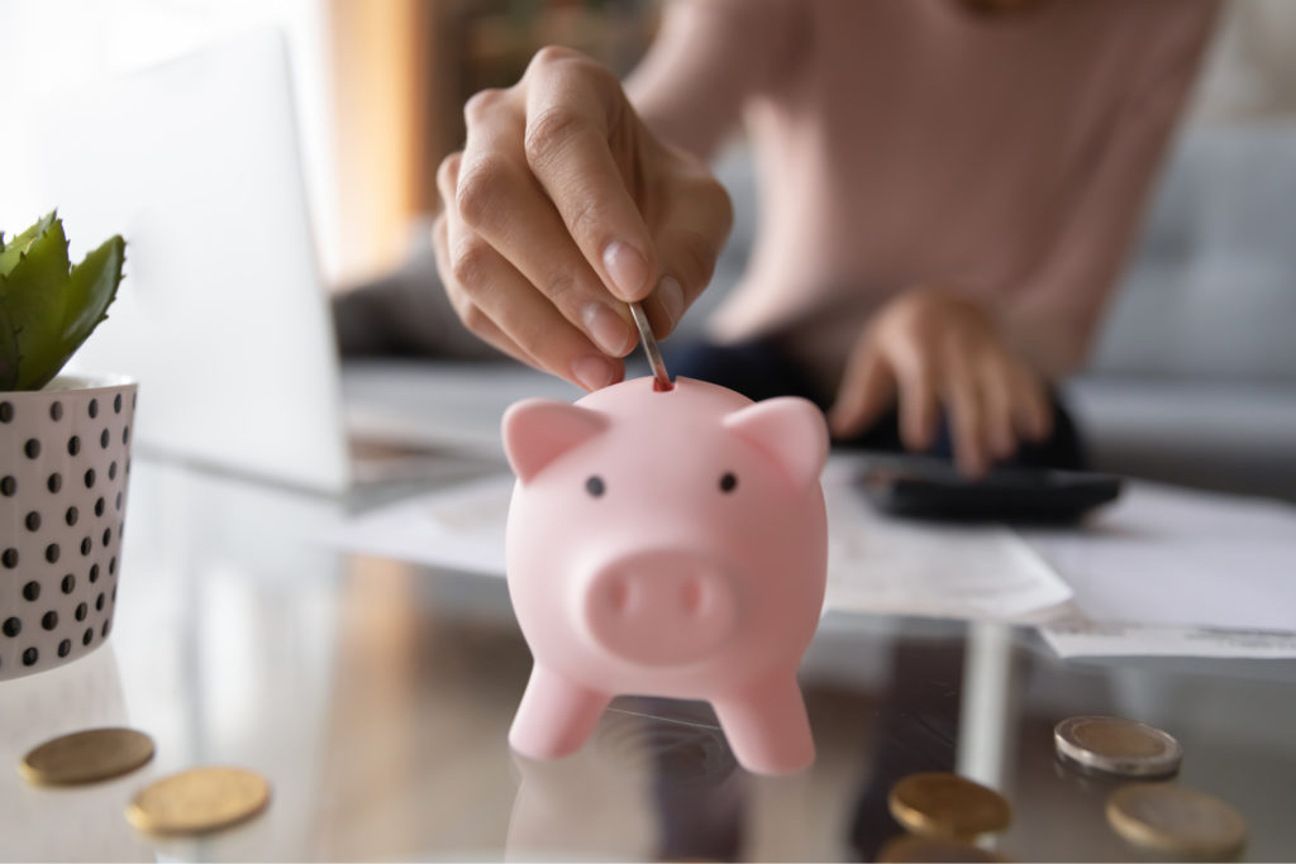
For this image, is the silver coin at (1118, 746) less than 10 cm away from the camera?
No
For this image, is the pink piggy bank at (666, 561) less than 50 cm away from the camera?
Yes
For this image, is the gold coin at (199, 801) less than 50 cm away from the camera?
Yes
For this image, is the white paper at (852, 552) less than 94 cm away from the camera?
Yes
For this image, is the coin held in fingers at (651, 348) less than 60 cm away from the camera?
Yes
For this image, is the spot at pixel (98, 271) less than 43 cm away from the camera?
Yes
